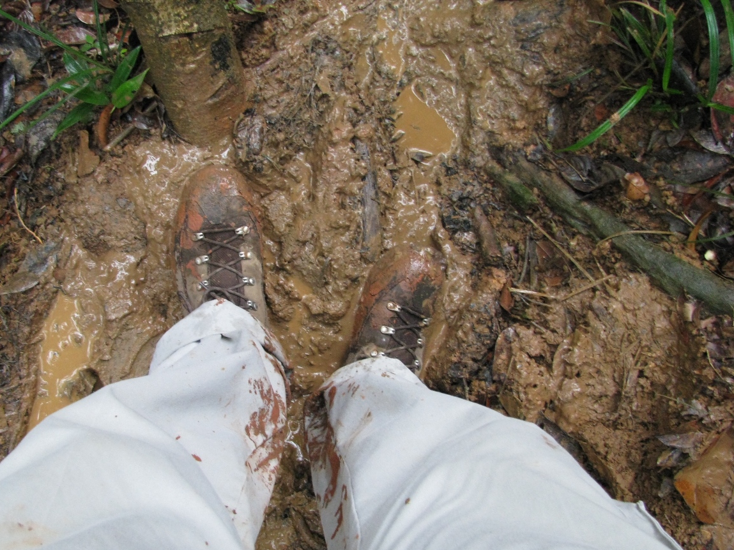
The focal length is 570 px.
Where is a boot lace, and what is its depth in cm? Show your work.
Location: (225, 265)
Endpoints: (217, 228), (236, 305)
Size in the image = sqrt((236 - 217)^2 + (305 - 228)^2) = 79 px
Actual size: about 10.3 cm
Depth = focal length * actual size / size in the image = 570 * 10.3 / 79 = 74.3 cm
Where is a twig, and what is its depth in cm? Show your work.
Location: (561, 249)
Endpoints: (526, 215), (595, 281)
Size in the image = sqrt((595 - 526)^2 + (281 - 215)^2) = 95 px
Actual size: about 11.4 cm
Depth = focal length * actual size / size in the image = 570 * 11.4 / 95 = 68.4 cm
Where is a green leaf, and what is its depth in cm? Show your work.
Location: (611, 120)
Endpoints: (561, 152), (651, 84)
Size in the image = sqrt((651 - 561)^2 + (152 - 84)^2) = 113 px
Actual size: about 12.4 cm
Depth = focal length * actual size / size in the image = 570 * 12.4 / 113 = 62.5 cm
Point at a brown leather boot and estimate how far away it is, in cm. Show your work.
Location: (219, 242)
Endpoints: (211, 164), (227, 300)
Size in the image = sqrt((227 - 211)^2 + (300 - 164)^2) = 137 px
Actual size: about 17.6 cm
Depth = focal length * actual size / size in the image = 570 * 17.6 / 137 = 73.2 cm
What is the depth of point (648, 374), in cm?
62.0
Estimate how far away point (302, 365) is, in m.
0.737
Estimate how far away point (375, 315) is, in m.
0.736
